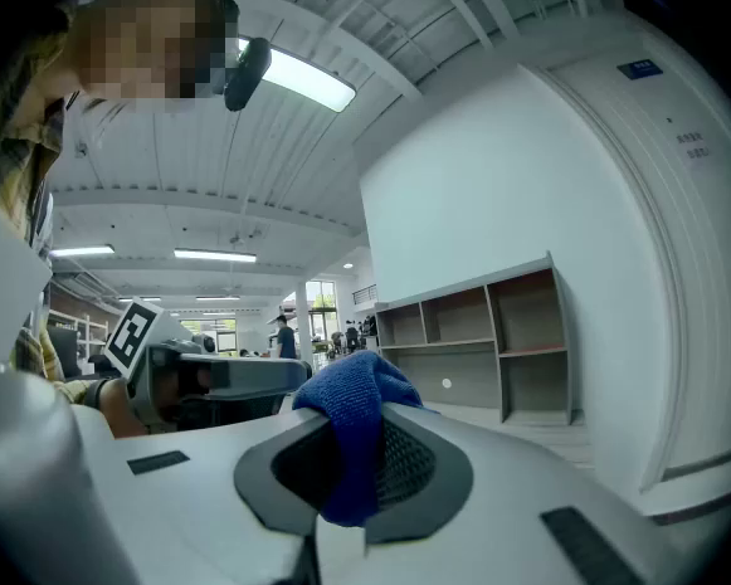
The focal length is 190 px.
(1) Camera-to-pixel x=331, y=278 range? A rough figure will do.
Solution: 435 cm
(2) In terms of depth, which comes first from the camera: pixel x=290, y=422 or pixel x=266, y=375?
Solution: pixel x=290, y=422
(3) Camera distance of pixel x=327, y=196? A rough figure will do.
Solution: 231 cm
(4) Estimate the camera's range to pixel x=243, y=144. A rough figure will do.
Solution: 130 cm
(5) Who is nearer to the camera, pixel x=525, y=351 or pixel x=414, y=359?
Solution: pixel x=525, y=351
